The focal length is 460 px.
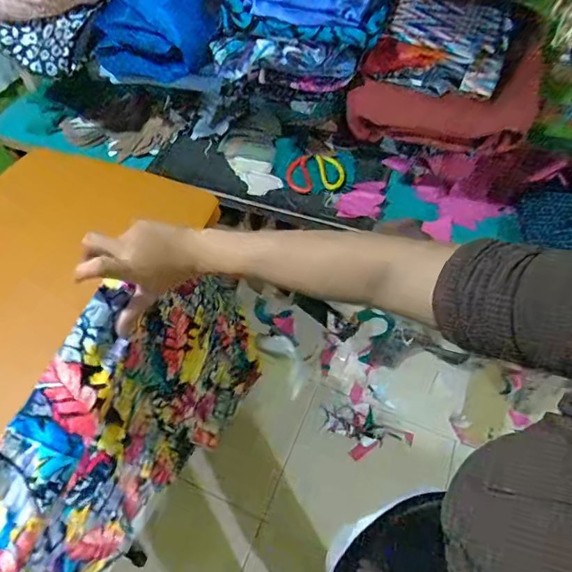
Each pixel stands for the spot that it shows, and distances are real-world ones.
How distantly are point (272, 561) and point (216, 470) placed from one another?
245 mm

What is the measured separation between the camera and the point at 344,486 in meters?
1.25

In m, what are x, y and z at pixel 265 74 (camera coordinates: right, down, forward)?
(-0.037, -0.370, 0.787)

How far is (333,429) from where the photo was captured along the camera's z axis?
1.30 metres

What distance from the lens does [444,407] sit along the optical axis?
1.34 m

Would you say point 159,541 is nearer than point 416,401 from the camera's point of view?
Yes

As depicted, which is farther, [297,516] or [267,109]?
[297,516]

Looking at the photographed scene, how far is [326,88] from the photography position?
804 millimetres

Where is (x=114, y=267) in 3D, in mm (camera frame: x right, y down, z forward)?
(-157, -17, 414)

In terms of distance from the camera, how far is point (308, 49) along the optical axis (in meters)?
0.73

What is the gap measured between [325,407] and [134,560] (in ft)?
1.97

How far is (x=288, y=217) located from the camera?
1.00 metres

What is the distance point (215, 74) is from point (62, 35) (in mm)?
349

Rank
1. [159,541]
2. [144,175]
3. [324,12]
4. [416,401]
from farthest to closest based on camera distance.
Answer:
[416,401], [159,541], [144,175], [324,12]

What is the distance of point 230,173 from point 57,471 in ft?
2.52

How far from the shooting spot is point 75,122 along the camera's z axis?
44.85 inches

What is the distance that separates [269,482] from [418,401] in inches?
18.42

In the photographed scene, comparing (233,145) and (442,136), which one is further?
(233,145)

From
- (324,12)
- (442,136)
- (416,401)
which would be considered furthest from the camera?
(416,401)

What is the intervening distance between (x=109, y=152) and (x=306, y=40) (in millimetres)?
604

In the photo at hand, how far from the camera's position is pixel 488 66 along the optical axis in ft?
2.35

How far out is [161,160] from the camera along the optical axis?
1.08 metres

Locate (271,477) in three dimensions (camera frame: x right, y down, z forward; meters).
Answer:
(-0.040, 0.493, 1.228)
